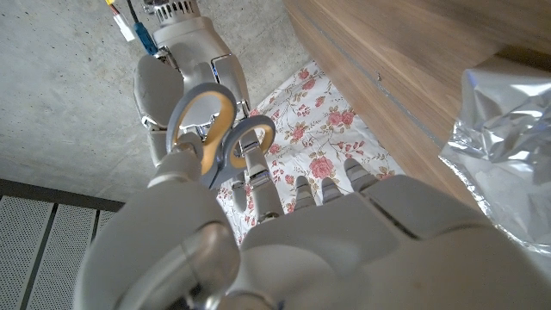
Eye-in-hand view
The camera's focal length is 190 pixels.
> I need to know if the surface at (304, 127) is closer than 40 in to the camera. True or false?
True
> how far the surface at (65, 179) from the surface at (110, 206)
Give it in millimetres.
296 mm
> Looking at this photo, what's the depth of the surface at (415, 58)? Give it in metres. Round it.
0.25 m
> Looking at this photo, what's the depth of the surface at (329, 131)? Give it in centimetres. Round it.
75 cm
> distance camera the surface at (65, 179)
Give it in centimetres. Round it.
109 cm
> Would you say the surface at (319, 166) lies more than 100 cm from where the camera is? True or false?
False
